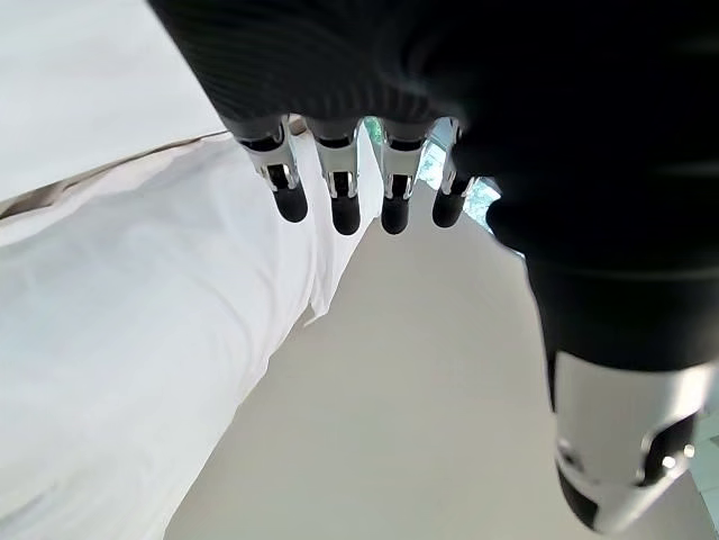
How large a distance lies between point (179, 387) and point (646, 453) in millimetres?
348

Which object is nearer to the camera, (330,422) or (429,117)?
(429,117)

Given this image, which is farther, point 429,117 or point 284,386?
point 284,386

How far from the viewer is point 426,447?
23.76 inches

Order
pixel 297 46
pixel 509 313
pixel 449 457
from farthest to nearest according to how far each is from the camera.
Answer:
pixel 509 313 → pixel 449 457 → pixel 297 46

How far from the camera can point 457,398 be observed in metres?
0.681

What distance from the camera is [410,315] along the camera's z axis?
737 mm

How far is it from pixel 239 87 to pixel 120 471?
0.317 meters

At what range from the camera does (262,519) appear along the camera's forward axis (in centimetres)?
46.2

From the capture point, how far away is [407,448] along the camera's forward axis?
588 mm

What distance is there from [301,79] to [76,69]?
0.230m

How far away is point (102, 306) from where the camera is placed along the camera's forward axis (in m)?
0.278

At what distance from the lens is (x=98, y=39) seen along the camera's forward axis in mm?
210

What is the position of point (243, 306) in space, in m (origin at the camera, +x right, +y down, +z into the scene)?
(-0.143, 0.019, 0.406)

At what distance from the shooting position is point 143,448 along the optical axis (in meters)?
0.292

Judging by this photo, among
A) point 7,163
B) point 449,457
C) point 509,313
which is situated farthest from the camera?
point 509,313

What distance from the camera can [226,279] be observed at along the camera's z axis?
0.386m

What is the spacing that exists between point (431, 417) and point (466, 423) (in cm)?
7.8

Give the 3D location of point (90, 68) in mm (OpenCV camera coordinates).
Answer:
(-170, -136, 215)

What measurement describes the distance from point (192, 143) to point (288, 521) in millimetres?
486

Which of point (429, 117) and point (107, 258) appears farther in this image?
point (107, 258)

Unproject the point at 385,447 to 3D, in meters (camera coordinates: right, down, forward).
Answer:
(0.030, 0.256, 0.575)

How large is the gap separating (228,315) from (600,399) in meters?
0.373
